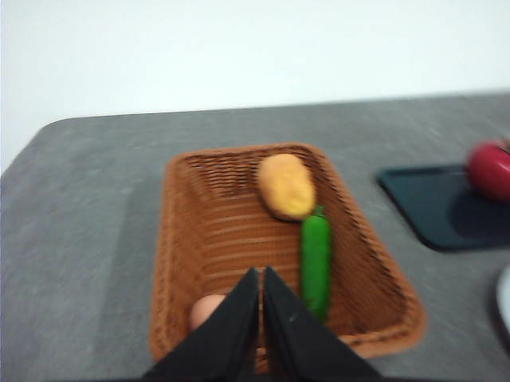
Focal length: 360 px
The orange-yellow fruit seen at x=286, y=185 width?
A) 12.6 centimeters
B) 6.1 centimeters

B) 6.1 centimeters

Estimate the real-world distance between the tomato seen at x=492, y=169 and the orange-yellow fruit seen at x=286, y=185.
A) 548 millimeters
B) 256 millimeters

B) 256 millimeters

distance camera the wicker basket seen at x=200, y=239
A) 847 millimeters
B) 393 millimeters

B) 393 millimeters

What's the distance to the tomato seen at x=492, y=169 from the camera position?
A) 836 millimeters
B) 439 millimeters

B) 439 millimeters

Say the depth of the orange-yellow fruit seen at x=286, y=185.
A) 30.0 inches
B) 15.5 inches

B) 15.5 inches

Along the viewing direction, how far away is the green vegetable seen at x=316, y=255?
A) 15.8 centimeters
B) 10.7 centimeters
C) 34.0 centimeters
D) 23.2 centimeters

C) 34.0 centimeters

